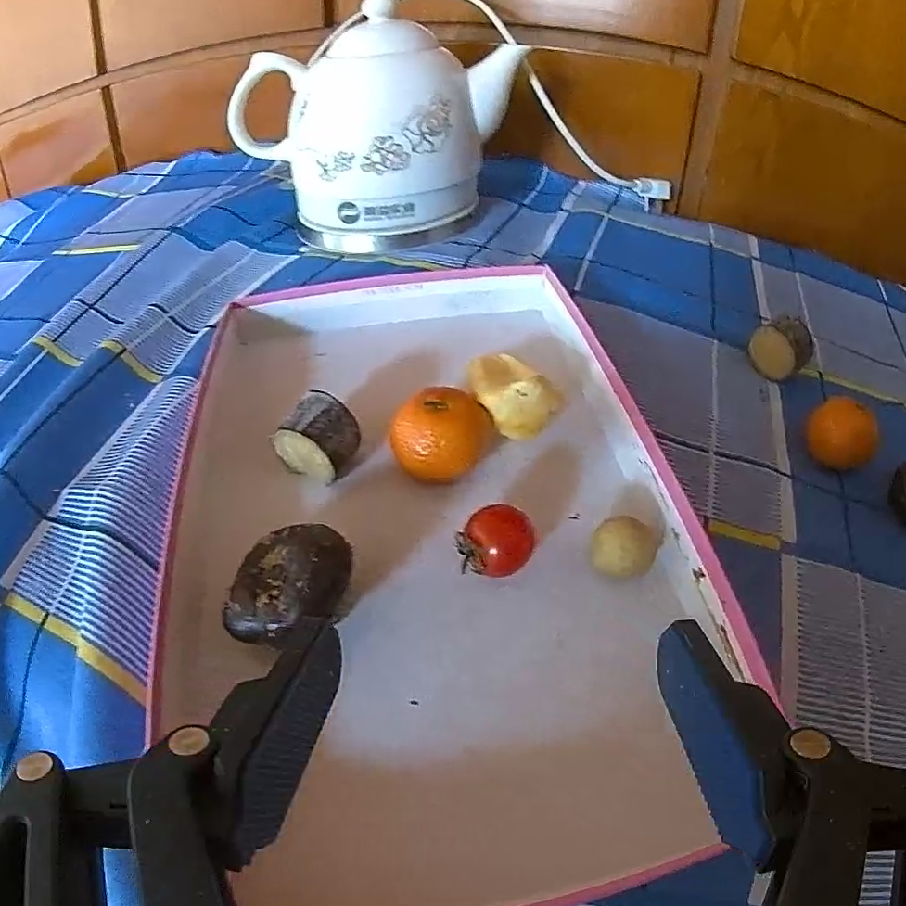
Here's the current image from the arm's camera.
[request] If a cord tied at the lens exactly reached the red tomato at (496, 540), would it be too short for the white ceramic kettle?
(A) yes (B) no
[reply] (A) yes
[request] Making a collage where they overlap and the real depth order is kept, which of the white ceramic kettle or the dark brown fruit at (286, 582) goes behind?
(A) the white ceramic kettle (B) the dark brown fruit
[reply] (A) the white ceramic kettle
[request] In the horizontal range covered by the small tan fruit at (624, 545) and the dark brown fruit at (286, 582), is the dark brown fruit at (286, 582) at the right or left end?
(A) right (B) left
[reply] (B) left
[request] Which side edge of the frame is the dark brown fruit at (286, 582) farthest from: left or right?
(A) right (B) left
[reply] (A) right
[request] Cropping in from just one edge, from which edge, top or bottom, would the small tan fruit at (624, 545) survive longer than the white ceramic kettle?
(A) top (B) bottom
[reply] (A) top
